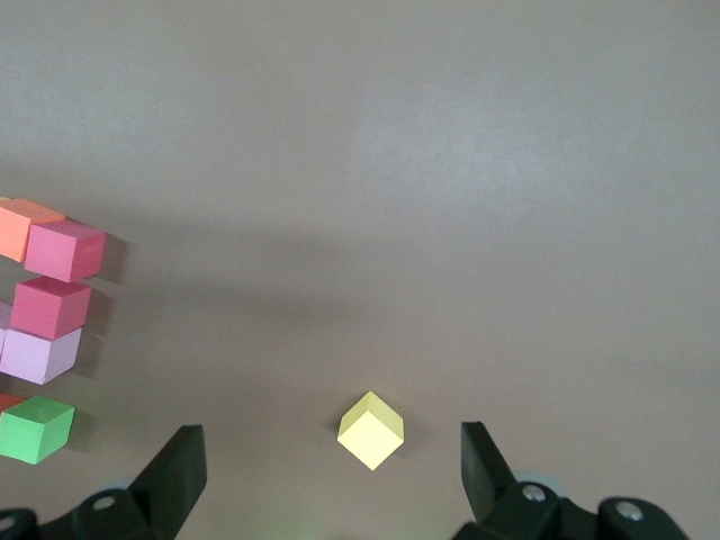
How far does the spot at x=172, y=215 lie from the point of view of this shot?
A) 32 cm
B) 58 cm
=> B) 58 cm
Give the depth of the loose yellow block at x=371, y=430 relative to the camera.
A) 56 cm
B) 39 cm
=> A) 56 cm
How far is the spot at x=172, y=215 located from the loose yellow block at x=371, y=430?
A) 38 cm
B) 21 cm
=> A) 38 cm
Looking at this photo, what's the depth of the spot at x=143, y=489?
A) 2 cm
B) 4 cm
C) 6 cm
D) 11 cm
=> D) 11 cm
Is the gap between the camera and the spot at x=189, y=252 smaller than 100 cm?
A) No
B) Yes
=> B) Yes
Estimate how far from the lens the spot at x=401, y=281 is.
A) 37 cm
B) 58 cm
=> B) 58 cm
